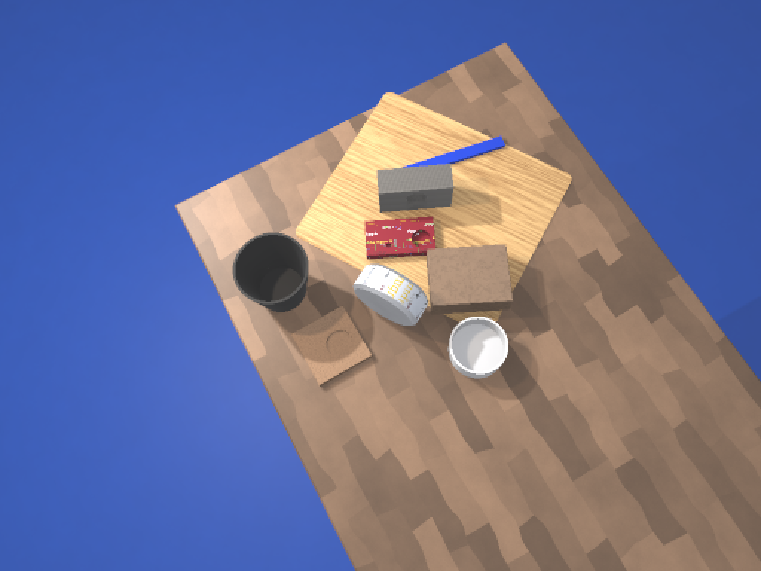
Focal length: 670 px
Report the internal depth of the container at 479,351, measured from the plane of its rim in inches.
0.9in.
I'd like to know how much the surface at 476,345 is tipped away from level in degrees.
0 degrees.
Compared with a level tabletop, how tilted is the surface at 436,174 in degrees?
0 degrees.
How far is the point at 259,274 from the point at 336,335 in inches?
4.8in.
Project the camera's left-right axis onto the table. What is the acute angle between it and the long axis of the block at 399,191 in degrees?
4 degrees.
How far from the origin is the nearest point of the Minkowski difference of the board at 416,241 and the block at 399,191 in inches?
0.6in.
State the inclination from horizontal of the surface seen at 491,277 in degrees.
0 degrees.
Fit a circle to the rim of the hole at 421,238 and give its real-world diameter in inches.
0.9in.
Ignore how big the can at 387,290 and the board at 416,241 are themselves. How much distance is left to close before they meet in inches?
1.2in.
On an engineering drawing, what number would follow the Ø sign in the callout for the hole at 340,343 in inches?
1.3in.
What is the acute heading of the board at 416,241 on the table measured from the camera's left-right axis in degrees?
3 degrees.
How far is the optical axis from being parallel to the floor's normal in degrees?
19 degrees.
